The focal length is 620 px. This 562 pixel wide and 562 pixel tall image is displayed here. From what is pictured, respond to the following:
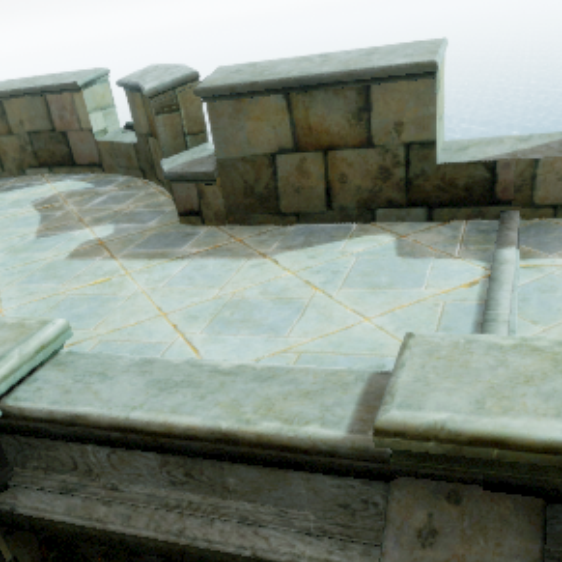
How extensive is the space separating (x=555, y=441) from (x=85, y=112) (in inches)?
382

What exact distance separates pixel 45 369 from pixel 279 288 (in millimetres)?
2069

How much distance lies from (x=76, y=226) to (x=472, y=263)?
5.10 m

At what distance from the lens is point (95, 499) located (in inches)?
163

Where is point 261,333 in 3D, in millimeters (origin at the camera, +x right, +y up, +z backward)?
(-150, -415, -4685)

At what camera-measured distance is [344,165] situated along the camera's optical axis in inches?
256

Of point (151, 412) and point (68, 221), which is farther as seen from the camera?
point (68, 221)

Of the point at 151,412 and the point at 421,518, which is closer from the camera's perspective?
the point at 421,518

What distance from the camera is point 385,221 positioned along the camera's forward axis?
21.6 feet

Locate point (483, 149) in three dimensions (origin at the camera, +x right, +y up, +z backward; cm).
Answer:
(194, 121, -626)

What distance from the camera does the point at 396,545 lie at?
3.00 meters

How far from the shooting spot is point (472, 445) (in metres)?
2.73

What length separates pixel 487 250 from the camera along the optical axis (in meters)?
5.56

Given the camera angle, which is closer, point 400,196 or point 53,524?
point 53,524

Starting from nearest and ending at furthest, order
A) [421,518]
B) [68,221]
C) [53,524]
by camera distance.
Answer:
[421,518], [53,524], [68,221]

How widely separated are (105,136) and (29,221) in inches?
105

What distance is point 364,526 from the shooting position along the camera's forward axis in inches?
137

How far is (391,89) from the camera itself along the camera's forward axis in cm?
608

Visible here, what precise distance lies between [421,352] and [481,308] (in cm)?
142

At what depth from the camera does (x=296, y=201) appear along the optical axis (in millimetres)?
6829

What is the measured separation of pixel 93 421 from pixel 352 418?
1593 mm

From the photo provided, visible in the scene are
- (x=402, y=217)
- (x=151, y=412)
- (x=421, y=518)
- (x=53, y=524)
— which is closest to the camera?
(x=421, y=518)

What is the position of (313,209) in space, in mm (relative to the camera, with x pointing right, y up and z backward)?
(343, 715, -6799)
